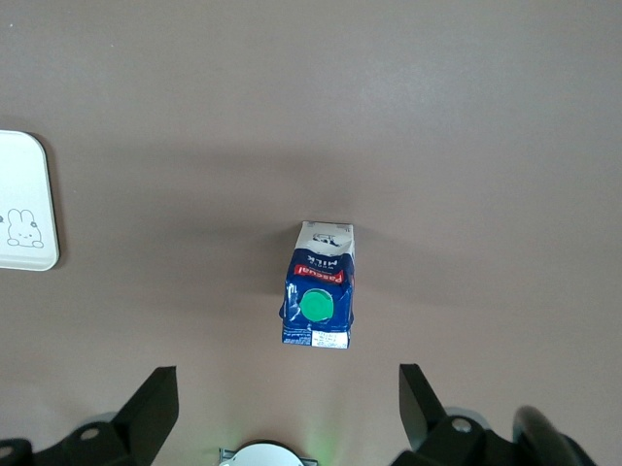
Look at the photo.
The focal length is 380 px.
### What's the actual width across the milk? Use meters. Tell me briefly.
The milk has a width of 0.071 m.

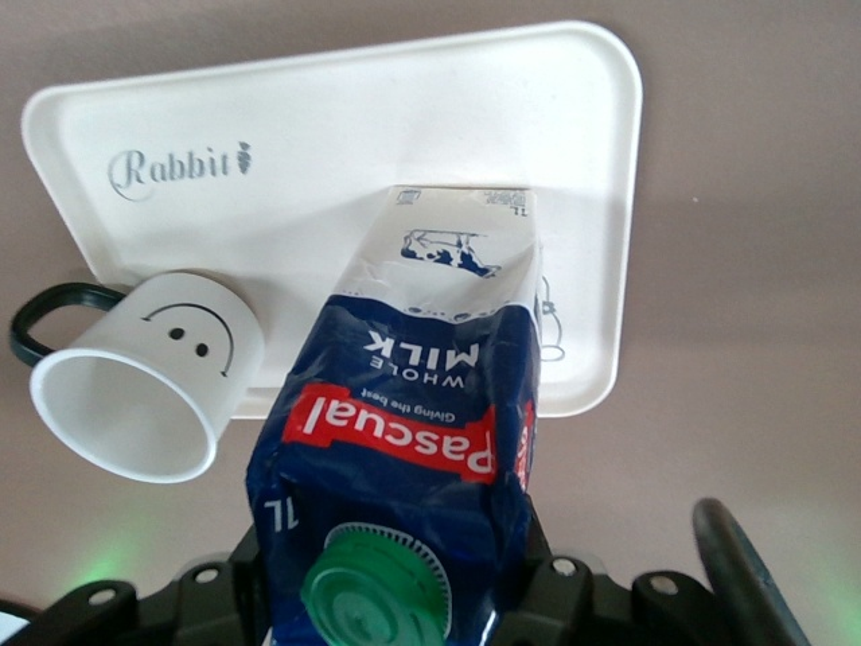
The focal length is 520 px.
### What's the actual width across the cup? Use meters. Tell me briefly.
The cup has a width of 0.083 m.

